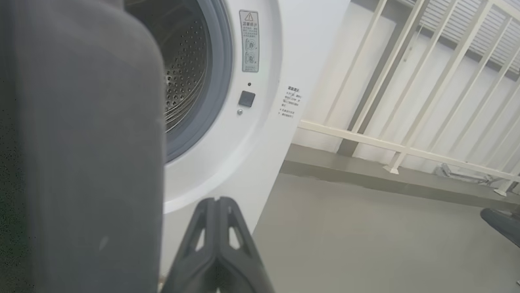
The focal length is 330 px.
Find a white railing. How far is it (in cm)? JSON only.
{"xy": [478, 130], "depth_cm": 186.9}
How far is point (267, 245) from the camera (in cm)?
99.1
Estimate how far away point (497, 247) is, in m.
1.546
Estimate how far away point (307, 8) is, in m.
0.437
